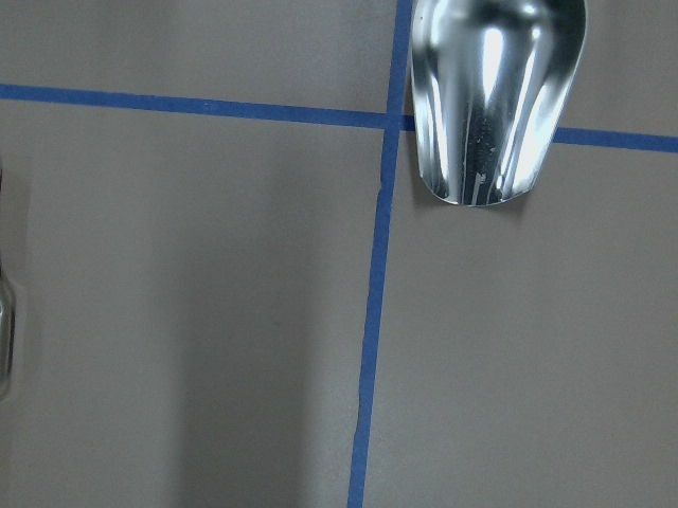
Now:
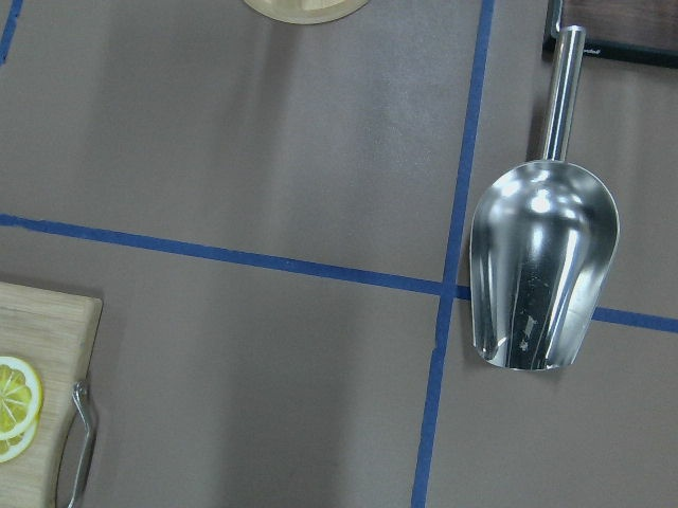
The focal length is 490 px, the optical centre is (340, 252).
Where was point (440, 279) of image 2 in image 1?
[383, 110]
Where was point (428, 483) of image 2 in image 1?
[379, 335]
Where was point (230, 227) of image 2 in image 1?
[134, 67]
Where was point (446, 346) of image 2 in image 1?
[393, 187]
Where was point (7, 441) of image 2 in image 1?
out of view
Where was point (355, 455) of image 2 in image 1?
[298, 313]
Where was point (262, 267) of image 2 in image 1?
[176, 111]
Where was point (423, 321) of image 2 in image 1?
[366, 160]
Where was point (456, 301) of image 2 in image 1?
[402, 133]
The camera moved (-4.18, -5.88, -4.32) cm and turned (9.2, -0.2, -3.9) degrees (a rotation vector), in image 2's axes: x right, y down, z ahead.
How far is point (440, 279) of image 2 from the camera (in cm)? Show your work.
In image 1: (383, 110)
Lens distortion: small
With the camera's turn undone = (383, 110) rotated by (-9.2, 0.2, 3.9) degrees = (390, 195)
Disparity in y = 195 - 279 = -84 px
Pixels from centre = 195 - 252 = -57 px
Depth = (focal length * move down - pixels from centre * move ahead) / disparity = (490 * (-5.88) - (-57) * (-4.32)) / (-84) = (-2881.2 - 246.24) / (-84) = -3127.44 / (-84) = 37.2 cm
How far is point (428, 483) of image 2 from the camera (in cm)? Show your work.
In image 1: (379, 335)
Lens distortion: small
With the camera's turn undone = (379, 335) rotated by (-9.2, 0.2, 3.9) degrees = (374, 422)
Disparity in y = 422 - 483 = -61 px
Pixels from centre = 422 - 252 = 170 px
Depth = (focal length * move down - pixels from centre * move ahead) / disparity = (490 * (-5.88) - 170 * (-4.32)) / (-61) = (-2881.2 - (-734.4)) / (-61) = -2146.8 / (-61) = 35.2 cm
